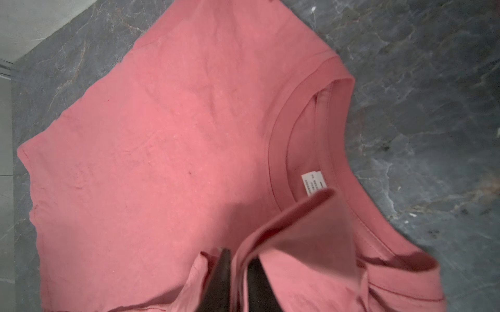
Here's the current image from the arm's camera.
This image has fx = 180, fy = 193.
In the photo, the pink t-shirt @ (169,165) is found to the left of the gripper.
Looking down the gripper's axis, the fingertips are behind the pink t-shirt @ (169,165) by 153 mm.
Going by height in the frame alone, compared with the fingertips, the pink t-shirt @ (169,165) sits higher.
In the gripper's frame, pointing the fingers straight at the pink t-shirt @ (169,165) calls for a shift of 96 mm left and 34 mm down.
